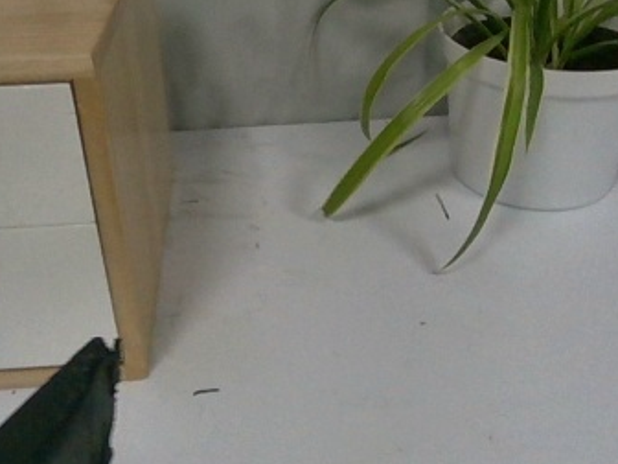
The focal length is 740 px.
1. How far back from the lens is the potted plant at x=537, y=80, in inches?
Roughly 20.6 in
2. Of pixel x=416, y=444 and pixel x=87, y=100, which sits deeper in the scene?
Pixel x=416, y=444
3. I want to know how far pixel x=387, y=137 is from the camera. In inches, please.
Roughly 20.9 in
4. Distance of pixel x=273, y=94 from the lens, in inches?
Roughly 28.0 in
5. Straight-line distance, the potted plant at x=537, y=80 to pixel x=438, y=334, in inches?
Roughly 7.7 in
